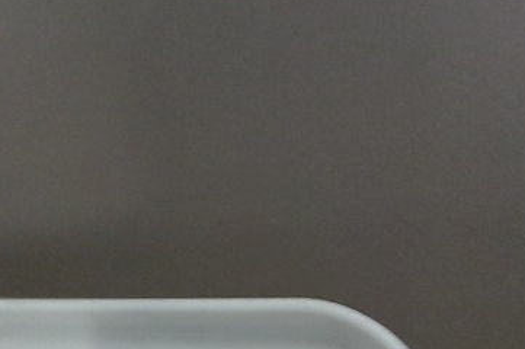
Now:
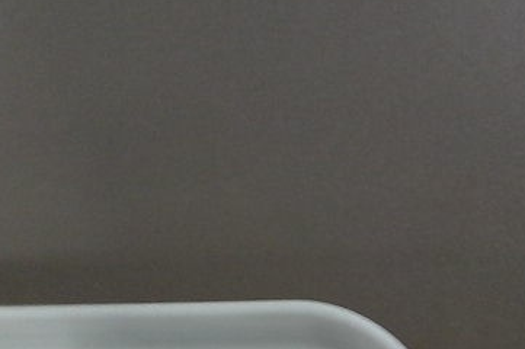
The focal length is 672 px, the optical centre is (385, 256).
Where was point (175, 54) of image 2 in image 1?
[267, 100]
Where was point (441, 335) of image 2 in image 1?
[487, 344]
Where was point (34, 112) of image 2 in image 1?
[147, 146]
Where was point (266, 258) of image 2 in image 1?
[341, 274]
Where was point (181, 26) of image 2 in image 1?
[273, 77]
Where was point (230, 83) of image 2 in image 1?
[314, 126]
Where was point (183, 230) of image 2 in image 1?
[271, 249]
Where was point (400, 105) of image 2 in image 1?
[457, 149]
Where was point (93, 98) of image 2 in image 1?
[198, 135]
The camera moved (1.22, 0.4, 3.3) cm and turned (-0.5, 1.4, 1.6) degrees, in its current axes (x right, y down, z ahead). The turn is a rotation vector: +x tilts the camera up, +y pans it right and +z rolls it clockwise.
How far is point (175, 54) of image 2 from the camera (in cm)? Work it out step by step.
Same point in image 1: (267, 100)
Lens distortion: small
Corrected for the turn = (267, 100) rotated by (0.5, -1.4, -1.6) degrees = (245, 97)
Parallax in x = 245 - 175 = 70 px
Pixels from centre = 245 - 385 = -140 px
Depth = (focal length * move right - pixels from centre * move ahead) / parallax = (672 * 1.22 - (-140) * 3.3) / 70 = (819.84 - (-462)) / 70 = 1281.84 / 70 = 18.3 cm
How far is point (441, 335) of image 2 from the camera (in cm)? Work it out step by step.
Same point in image 1: (487, 344)
Lens distortion: small
Corrected for the turn = (487, 344) rotated by (0.5, -1.4, -1.6) degrees = (472, 335)
Parallax in x = 472 - 441 = 31 px
Pixels from centre = 472 - 385 = 87 px
Depth = (focal length * move right - pixels from centre * move ahead) / parallax = (672 * 1.22 - 87 * 3.3) / 31 = (819.84 - 287.1) / 31 = 532.74 / 31 = 17.2 cm
